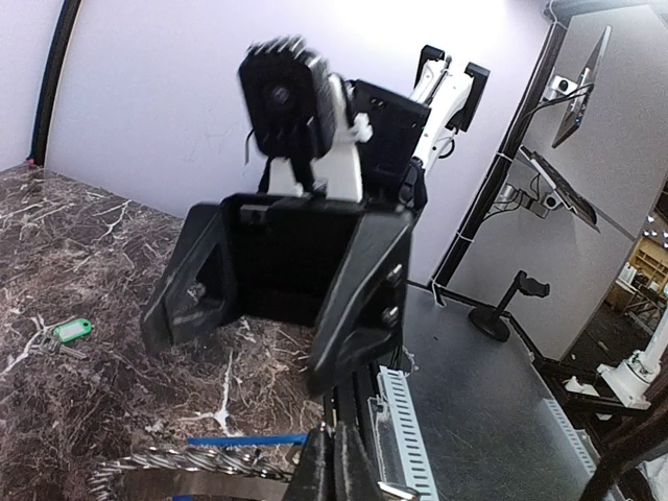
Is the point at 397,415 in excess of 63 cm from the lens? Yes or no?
no
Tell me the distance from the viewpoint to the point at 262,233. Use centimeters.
18.1 cm or so.
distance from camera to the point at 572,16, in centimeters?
It's roughly 52.2 cm from the lens.
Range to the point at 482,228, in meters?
Estimated at 0.957 m.
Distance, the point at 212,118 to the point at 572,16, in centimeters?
They're about 80.4 cm apart.
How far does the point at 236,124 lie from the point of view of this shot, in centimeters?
Estimated at 66.9 cm.
